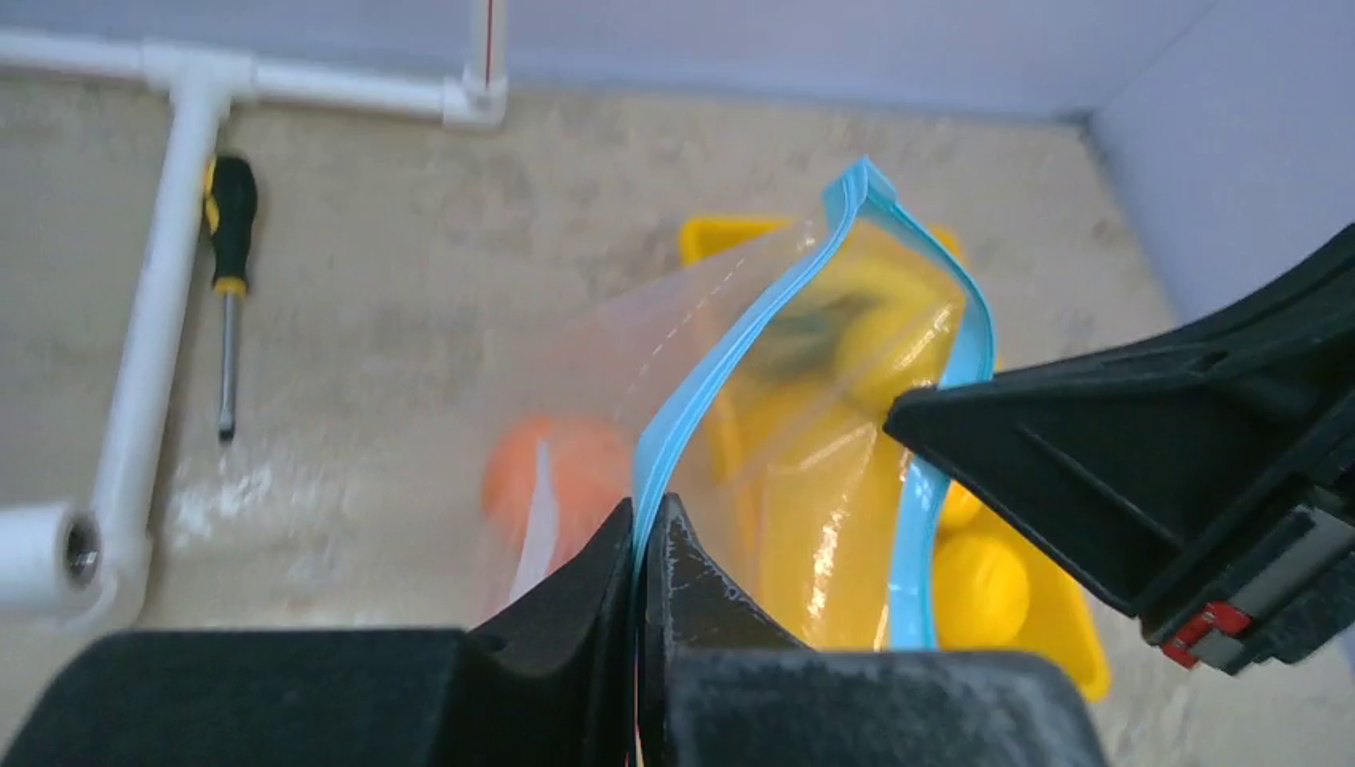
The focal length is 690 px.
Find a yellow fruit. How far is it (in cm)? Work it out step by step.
Location: (890, 355)
Endpoints: (841, 382), (951, 317)
Apparent size = √((951 - 841)² + (382 - 317)²) = 128 px
Actual size ≈ 3.7 cm
Distance = focal length × actual size / apparent size = 690 × 3.7 / 128 = 19.9 cm
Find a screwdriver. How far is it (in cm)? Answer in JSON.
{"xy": [227, 184], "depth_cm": 44.0}
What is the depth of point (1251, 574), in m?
0.147
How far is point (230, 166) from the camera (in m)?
0.445
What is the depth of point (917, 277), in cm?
19.2
